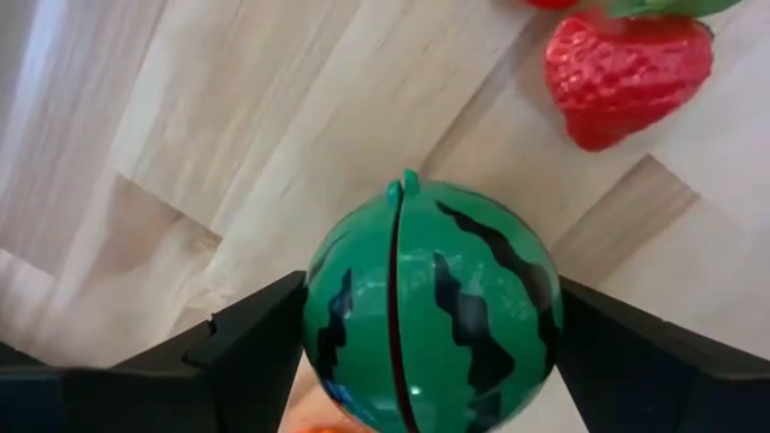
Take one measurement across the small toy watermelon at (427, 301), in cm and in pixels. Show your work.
Physical span ≈ 5.7 cm
Edge pixels: (306, 301), (561, 301)
Apparent span = 561 - 306 = 255 px
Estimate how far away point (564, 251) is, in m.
0.125
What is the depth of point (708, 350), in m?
0.064
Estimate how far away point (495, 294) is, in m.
0.077
